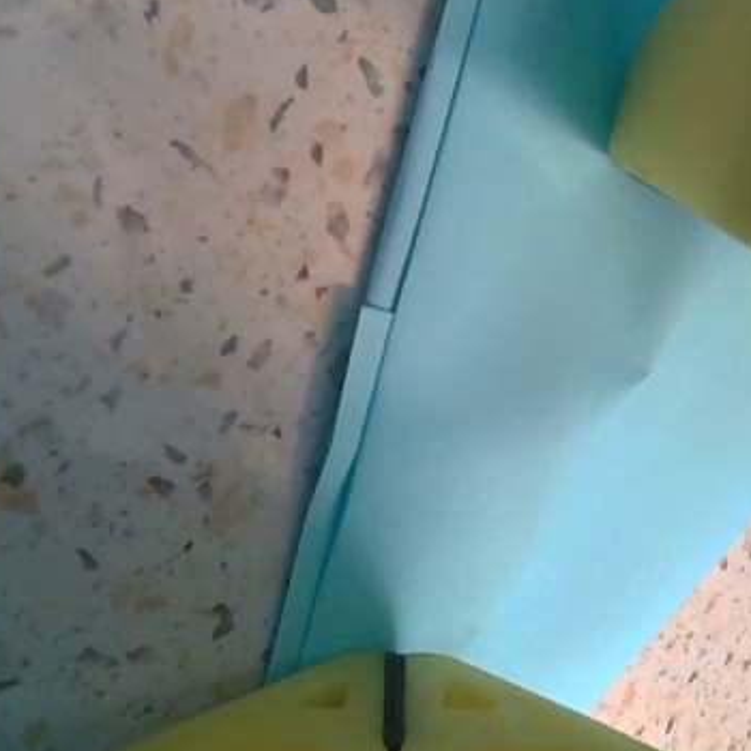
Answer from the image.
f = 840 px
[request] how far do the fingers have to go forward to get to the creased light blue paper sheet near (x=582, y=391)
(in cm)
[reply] about 2.7 cm
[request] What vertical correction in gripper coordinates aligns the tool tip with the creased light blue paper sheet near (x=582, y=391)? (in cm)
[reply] up: 2.4 cm
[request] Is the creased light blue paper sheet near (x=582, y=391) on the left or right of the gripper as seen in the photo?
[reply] right
